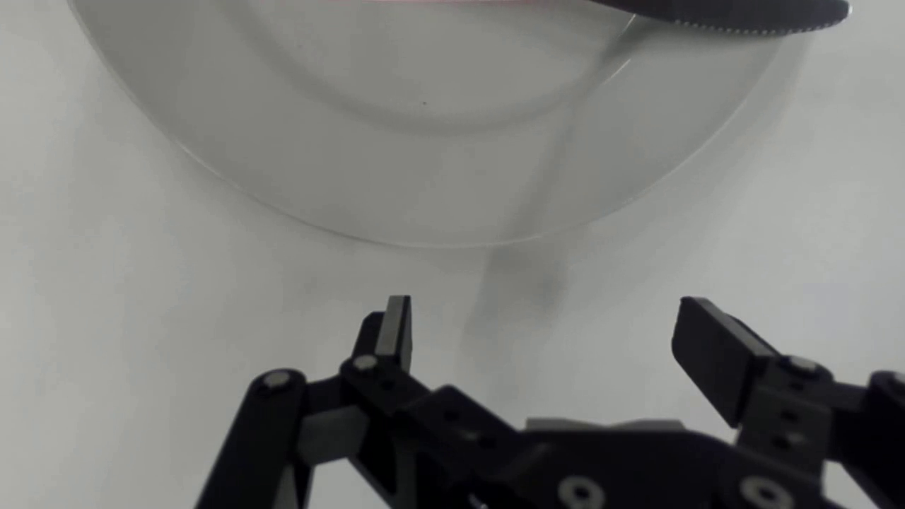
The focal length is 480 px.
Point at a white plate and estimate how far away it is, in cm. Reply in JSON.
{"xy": [428, 122], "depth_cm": 18.2}
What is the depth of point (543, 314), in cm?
19.2
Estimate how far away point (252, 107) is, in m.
0.17
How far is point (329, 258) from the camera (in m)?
0.19
